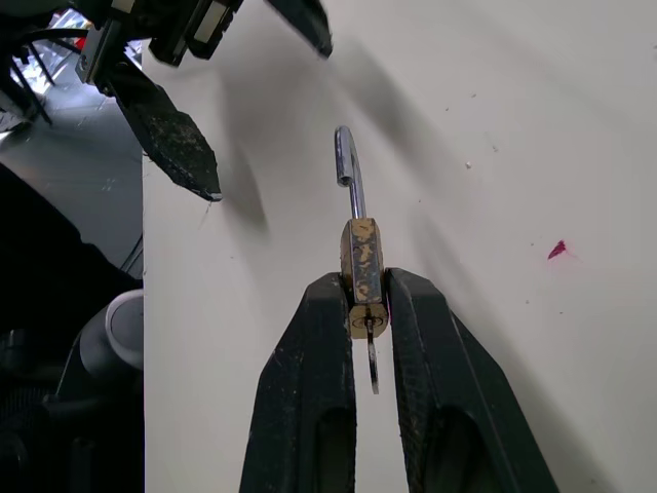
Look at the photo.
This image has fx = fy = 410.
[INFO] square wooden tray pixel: Not found
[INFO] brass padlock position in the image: (360,268)
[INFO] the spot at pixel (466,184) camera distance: 151 mm
